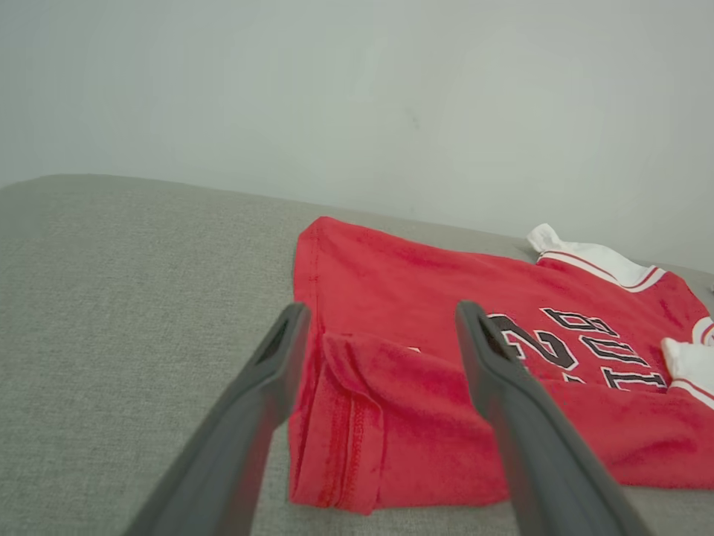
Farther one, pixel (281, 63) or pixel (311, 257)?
Pixel (281, 63) is deeper.
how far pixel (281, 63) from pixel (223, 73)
~7.5 cm
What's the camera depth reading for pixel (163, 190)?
The depth is 39.6 cm.
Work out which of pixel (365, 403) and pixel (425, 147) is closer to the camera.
Pixel (365, 403) is closer.
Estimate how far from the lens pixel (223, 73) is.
46.6 cm.
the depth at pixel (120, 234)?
I'd estimate 31.5 cm.
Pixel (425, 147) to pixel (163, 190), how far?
~36.1 cm
